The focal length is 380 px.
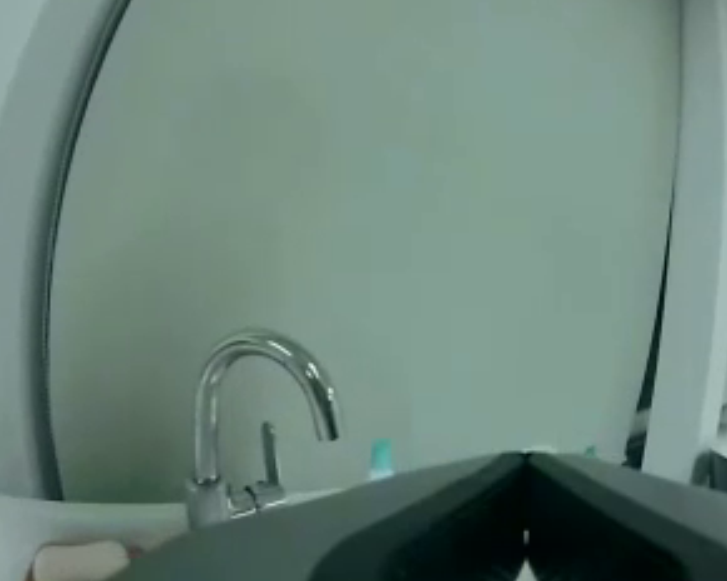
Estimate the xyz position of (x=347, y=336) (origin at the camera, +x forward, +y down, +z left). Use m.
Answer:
(0.659, 0.077, 0.028)

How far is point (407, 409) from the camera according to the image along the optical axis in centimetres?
70.9

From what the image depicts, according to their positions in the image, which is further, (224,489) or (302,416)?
(302,416)

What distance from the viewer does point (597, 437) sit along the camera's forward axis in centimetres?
93.8

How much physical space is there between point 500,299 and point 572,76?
63.2 cm

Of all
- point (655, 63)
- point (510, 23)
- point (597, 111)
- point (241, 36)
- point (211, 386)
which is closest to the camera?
point (211, 386)

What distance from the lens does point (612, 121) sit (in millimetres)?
859

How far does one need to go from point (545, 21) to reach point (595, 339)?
34.47 inches

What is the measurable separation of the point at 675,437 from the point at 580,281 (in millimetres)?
738

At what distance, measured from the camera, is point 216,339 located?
590 mm

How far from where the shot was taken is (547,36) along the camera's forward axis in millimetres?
752

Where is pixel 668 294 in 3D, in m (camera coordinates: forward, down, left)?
(1.015, 0.022, -1.028)

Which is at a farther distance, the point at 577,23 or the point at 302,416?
the point at 577,23

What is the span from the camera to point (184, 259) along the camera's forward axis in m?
0.567

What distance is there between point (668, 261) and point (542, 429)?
2.569ft

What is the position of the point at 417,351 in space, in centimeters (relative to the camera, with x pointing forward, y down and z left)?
(70.8, 11.5, -9.5)

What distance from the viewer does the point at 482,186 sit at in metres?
0.728

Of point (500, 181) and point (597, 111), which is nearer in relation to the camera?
point (500, 181)

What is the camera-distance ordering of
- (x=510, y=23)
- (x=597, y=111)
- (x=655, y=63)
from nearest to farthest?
(x=510, y=23) < (x=597, y=111) < (x=655, y=63)

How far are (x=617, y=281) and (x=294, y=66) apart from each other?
0.964m

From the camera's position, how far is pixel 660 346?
3.377 feet

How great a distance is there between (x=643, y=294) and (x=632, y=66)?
77.6cm

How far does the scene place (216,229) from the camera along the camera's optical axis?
57.8cm
